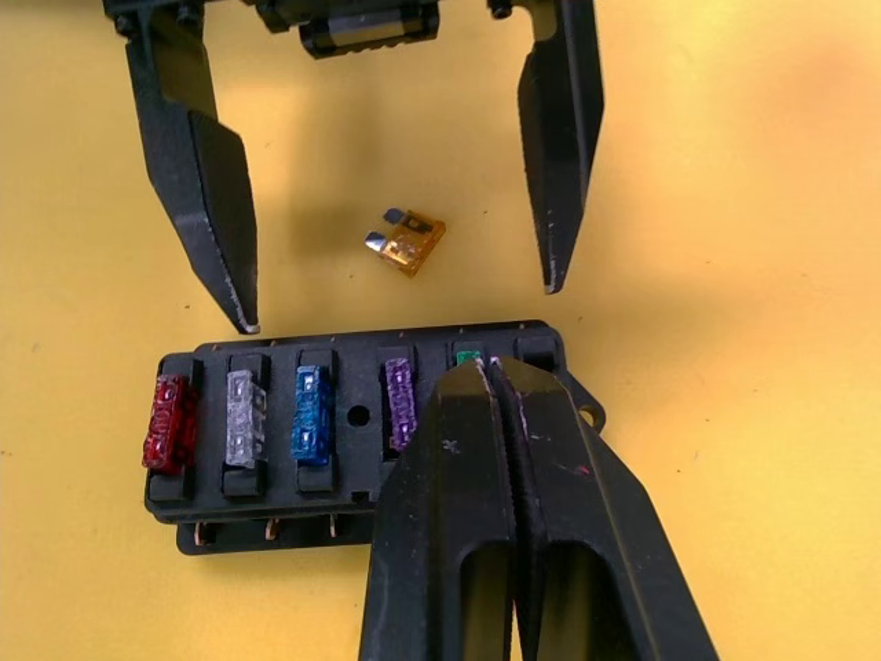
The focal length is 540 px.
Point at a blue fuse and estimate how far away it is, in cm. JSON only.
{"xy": [313, 430], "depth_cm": 11.2}
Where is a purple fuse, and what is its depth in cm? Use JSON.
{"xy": [399, 375], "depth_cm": 12.0}
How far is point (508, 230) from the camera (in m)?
0.154
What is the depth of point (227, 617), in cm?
12.2
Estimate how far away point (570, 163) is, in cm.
11.8
